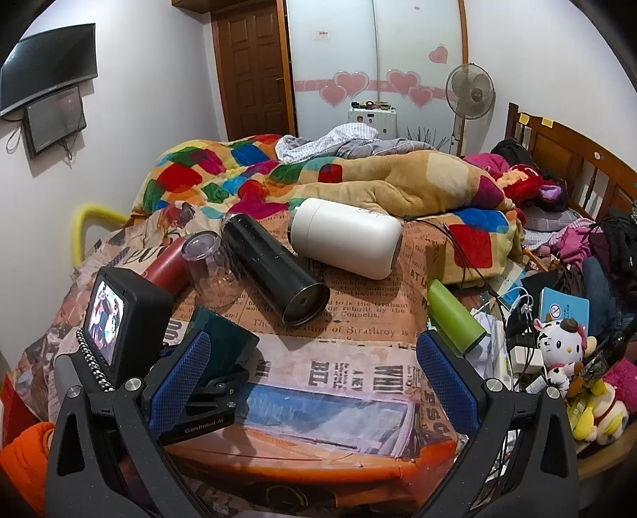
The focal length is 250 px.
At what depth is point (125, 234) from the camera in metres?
0.70

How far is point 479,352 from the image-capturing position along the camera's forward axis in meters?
0.38

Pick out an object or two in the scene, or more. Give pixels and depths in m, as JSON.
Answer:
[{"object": "green bottle", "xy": [454, 314], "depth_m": 0.402}]

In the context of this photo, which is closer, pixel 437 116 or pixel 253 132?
pixel 437 116

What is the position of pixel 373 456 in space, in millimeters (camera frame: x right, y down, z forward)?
(57, 176, 168)

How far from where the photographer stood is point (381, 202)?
60.9 cm

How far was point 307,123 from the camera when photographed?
1.90 metres

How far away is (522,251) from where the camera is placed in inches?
22.83

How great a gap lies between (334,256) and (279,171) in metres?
0.62

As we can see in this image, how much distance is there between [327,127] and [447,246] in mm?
1828

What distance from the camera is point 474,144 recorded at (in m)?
1.53

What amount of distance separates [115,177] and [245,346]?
1672 mm

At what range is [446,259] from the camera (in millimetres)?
479

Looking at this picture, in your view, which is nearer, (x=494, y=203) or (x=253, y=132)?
(x=494, y=203)

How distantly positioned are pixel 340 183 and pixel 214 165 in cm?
52.2

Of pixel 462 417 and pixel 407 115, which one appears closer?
pixel 462 417

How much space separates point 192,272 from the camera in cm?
28.0

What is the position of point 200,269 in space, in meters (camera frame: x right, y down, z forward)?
(-0.133, 0.008, 0.277)
